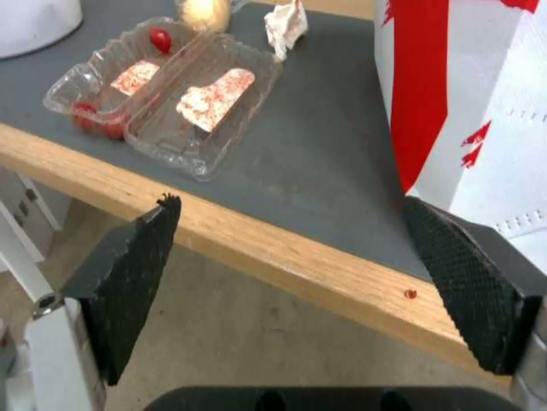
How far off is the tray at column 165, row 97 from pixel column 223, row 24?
17.1 cm
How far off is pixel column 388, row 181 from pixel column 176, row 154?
21.7 cm
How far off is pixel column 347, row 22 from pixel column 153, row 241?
49.5 cm
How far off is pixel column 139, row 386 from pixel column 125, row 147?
78.3 cm
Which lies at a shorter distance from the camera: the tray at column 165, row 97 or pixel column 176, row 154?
pixel column 176, row 154
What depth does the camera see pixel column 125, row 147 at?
30.6 cm
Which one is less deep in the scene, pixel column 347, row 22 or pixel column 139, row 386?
pixel column 347, row 22
